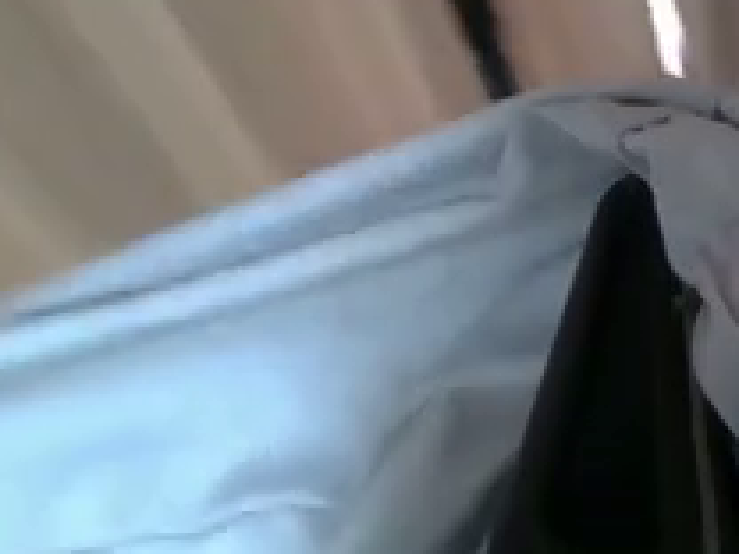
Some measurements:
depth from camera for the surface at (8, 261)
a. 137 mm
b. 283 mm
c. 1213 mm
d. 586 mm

c

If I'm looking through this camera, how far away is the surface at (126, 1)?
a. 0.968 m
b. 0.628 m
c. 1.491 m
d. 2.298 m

a

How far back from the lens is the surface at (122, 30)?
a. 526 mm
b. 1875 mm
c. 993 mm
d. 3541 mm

c

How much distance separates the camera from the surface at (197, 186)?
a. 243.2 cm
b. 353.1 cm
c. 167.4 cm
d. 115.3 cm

d

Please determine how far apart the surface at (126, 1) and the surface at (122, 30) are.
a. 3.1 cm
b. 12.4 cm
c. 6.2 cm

a

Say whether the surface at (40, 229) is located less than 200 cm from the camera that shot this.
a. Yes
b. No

a

